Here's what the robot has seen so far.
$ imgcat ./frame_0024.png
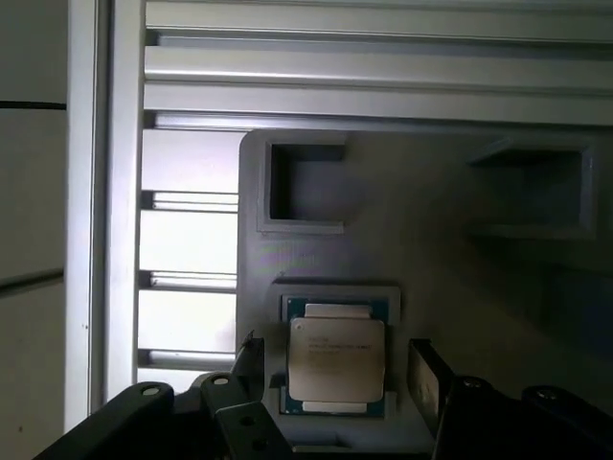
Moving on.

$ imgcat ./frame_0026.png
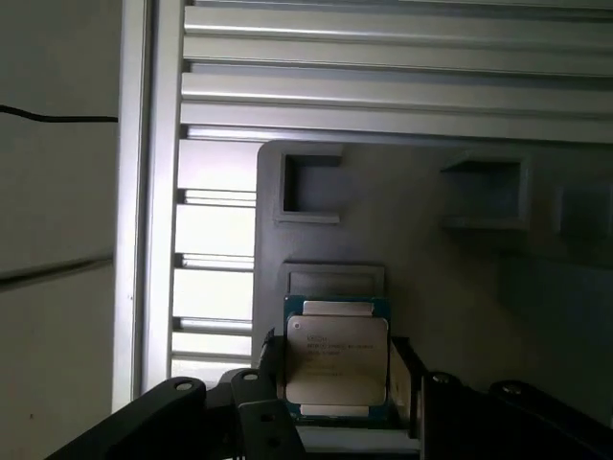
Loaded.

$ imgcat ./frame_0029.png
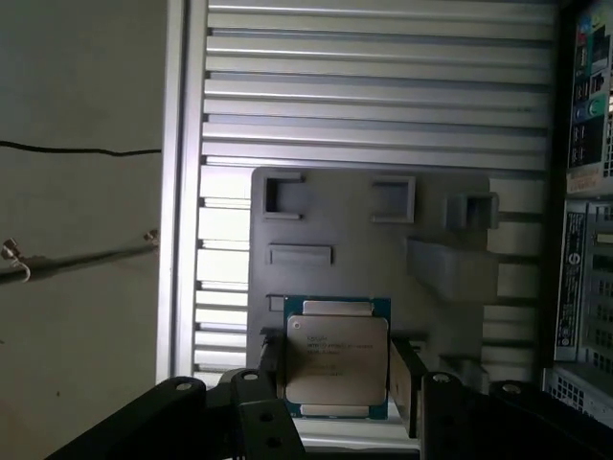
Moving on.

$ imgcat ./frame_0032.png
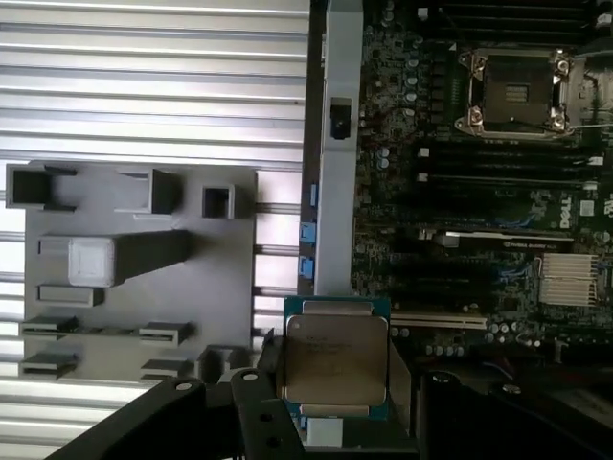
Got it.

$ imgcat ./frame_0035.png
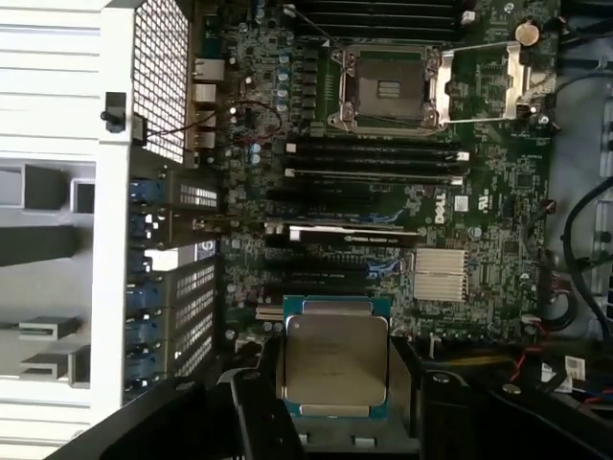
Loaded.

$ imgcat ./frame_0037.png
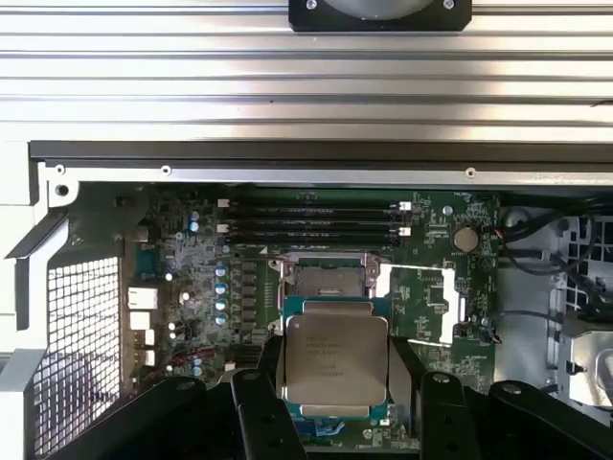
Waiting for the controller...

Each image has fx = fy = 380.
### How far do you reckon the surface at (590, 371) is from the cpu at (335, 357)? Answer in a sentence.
I'd say 18.7 centimeters.

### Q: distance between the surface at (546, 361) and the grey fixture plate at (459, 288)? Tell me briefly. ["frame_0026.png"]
Just about 7.0 centimeters.

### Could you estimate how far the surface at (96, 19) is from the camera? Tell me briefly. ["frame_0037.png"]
Depth: 34.4 centimeters.

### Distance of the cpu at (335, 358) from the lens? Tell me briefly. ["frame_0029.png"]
Estimated at 15.9 centimeters.

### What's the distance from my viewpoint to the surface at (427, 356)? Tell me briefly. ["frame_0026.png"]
Roughly 22.6 centimeters.

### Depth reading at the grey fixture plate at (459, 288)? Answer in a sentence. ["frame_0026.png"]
The camera is 22.5 centimeters from the grey fixture plate at (459, 288).

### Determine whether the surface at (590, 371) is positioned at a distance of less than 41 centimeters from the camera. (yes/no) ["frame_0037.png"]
yes

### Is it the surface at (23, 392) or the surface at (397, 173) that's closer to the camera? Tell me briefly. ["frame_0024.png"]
The surface at (397, 173).

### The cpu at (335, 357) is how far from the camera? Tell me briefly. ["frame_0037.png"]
About 15.9 centimeters.

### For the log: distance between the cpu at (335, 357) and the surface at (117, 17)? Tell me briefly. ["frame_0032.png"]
Just about 37.4 centimeters.

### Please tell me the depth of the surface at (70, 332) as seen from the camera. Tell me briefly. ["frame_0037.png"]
About 23.4 centimeters from the camera.

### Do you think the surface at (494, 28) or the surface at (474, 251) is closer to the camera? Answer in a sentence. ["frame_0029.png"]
The surface at (474, 251) is nearer the lens.

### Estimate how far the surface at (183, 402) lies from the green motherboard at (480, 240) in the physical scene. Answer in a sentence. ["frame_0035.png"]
I'd say 30.0 centimeters.

